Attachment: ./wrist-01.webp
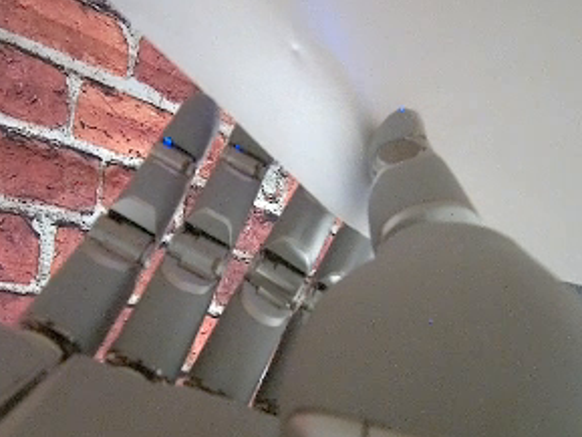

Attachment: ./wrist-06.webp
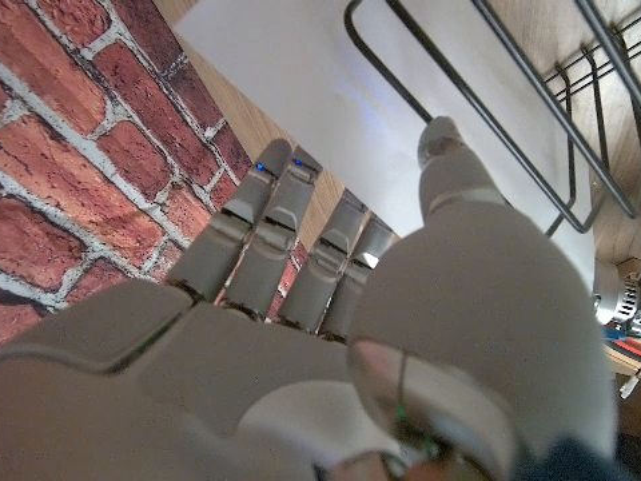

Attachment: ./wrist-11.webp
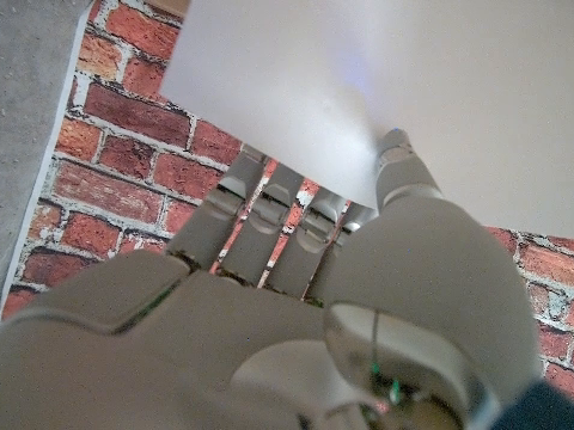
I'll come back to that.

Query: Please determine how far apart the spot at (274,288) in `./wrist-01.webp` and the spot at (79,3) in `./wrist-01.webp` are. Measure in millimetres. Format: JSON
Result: {"estimate_mm": 453}
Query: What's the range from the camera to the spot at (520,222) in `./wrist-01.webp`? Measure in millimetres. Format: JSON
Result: {"estimate_mm": 156}
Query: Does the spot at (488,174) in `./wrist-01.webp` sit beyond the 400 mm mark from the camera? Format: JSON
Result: {"estimate": false}
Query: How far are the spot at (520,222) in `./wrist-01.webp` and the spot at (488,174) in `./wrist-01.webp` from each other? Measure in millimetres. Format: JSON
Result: {"estimate_mm": 18}
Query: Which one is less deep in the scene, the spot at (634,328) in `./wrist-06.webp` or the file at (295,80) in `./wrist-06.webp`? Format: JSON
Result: {"estimate": "file at (295,80) in `./wrist-06.webp`"}
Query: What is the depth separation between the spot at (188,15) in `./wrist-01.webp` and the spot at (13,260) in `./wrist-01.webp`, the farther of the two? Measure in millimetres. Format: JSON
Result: {"estimate_mm": 262}
